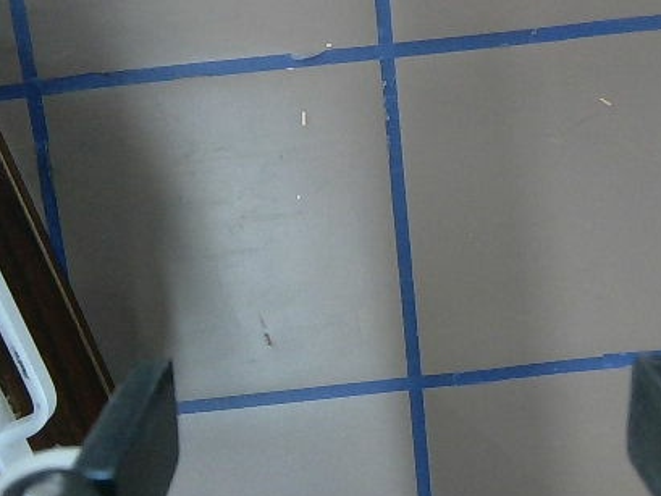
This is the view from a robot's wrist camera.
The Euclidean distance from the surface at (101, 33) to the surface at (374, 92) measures 0.182 m.
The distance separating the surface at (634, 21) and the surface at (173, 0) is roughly 0.303 m.
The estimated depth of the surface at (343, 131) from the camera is 0.503 m.
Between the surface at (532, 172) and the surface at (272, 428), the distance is 0.258 m.
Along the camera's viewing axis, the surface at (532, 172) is 0.510 m out.
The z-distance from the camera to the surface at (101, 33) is 0.486 m.
